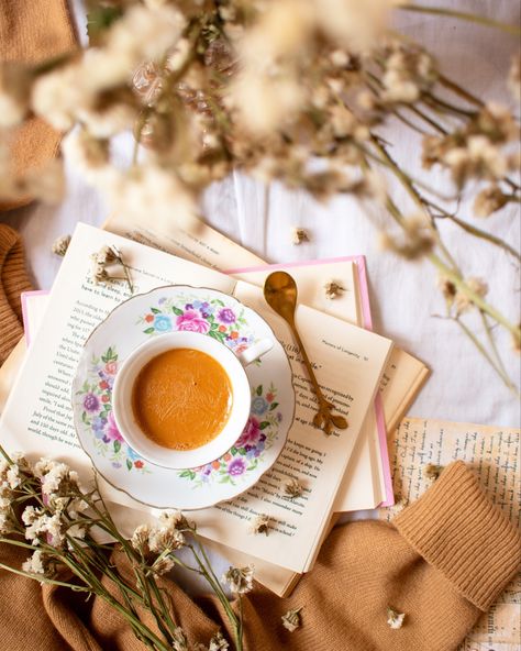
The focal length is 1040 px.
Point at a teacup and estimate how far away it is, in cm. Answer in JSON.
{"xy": [145, 368], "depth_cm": 68.0}
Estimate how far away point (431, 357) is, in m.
0.752
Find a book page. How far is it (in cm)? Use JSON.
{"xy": [307, 443], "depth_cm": 74.1}
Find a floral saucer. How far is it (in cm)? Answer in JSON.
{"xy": [154, 324], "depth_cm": 70.4}
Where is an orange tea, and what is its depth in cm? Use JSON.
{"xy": [181, 398], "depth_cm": 68.7}
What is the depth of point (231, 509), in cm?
73.9
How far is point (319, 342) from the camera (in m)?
0.739
